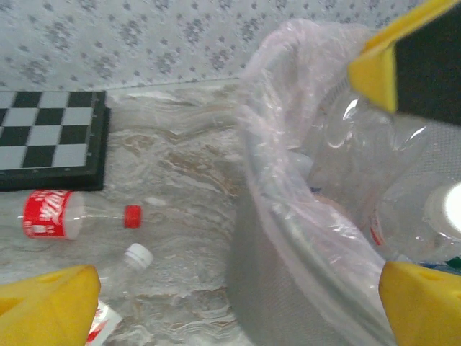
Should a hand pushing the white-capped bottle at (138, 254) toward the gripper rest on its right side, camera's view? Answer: no
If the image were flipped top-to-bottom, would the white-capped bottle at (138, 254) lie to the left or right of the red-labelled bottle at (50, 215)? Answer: right
